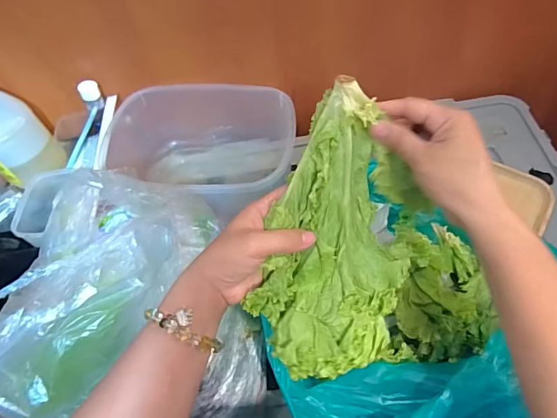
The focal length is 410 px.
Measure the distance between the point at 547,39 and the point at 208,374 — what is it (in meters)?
0.938

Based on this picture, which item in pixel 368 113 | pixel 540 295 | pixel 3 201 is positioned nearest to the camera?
pixel 540 295

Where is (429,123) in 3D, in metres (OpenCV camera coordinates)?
(0.124, -0.069, 0.331)

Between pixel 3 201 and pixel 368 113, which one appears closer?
pixel 368 113

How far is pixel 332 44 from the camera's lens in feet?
2.659

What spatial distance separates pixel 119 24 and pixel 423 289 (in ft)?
2.166

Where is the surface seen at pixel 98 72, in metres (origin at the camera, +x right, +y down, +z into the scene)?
(-0.339, -0.258, 0.815)

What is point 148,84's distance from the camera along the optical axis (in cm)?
85.4

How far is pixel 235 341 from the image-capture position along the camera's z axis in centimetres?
57.4

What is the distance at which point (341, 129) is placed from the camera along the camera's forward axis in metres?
0.341

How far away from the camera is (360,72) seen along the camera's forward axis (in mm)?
861

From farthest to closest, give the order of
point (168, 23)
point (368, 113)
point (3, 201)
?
point (3, 201) → point (168, 23) → point (368, 113)

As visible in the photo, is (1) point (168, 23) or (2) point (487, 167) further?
(1) point (168, 23)

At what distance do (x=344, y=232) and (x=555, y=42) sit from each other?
2.750 feet

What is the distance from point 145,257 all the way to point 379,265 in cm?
21.5

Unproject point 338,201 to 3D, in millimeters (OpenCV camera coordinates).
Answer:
(54, -6, 363)

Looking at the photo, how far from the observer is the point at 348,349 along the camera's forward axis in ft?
1.219

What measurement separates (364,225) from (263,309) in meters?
0.123

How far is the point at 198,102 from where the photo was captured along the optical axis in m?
0.903

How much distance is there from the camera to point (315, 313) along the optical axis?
379 mm

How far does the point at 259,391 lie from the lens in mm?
592

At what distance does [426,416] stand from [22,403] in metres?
0.379
